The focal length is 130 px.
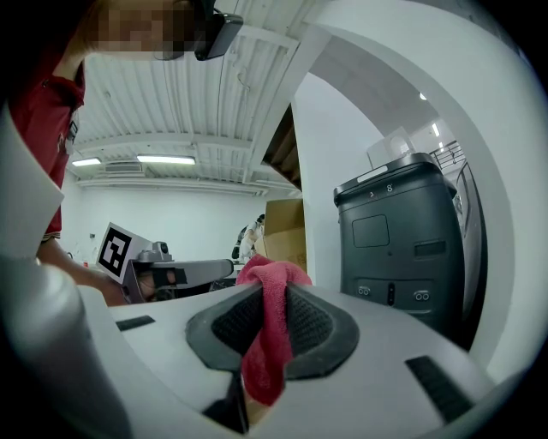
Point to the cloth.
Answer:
[270,334]

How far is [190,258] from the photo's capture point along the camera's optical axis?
257.9 centimetres

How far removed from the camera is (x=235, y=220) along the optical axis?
3183 millimetres

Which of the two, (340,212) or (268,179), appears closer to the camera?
(340,212)

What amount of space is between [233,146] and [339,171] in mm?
1856

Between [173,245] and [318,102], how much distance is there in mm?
3790

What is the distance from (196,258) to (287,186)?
2.82 metres

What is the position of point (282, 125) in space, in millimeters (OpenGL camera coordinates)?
(107, 1431, -1741)

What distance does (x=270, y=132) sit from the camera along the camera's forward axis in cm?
172.6

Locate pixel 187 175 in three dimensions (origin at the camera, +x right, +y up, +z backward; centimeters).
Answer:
(-220.4, 109.3, -282.2)

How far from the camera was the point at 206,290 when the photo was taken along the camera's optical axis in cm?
16.3

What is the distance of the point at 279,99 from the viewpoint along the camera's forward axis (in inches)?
47.65

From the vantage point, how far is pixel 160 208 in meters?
2.55

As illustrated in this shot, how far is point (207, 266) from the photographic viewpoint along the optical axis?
15.1cm

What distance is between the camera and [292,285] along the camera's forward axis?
0.10 metres

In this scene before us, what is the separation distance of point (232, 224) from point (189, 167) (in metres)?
1.70

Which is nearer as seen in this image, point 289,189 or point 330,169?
point 330,169
